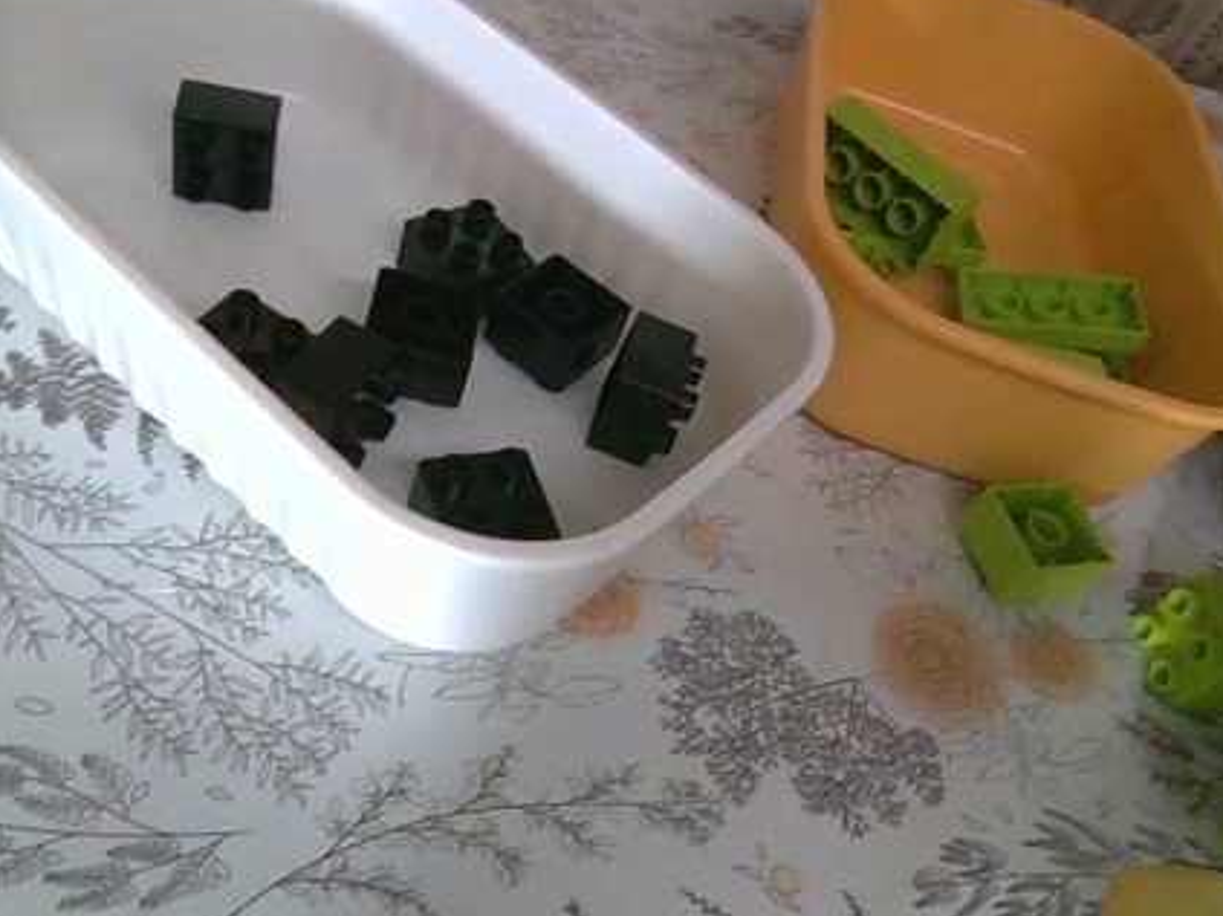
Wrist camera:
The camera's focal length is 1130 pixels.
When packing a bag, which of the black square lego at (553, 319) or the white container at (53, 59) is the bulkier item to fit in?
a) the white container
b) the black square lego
a)
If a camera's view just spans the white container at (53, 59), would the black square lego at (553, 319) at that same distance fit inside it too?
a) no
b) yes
b)
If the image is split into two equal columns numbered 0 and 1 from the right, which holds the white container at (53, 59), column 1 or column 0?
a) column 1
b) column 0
a)
